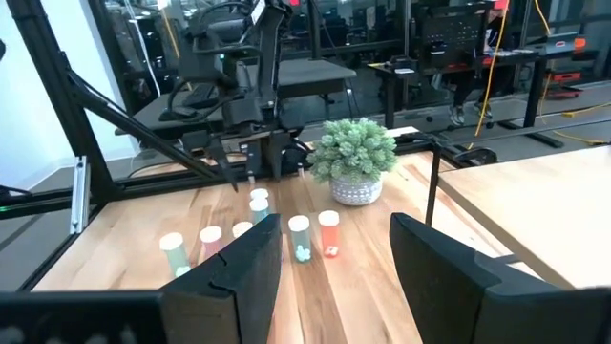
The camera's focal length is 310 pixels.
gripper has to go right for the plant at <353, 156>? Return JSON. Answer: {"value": true}
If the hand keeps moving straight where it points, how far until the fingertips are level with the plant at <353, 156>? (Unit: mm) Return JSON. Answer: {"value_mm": 360}
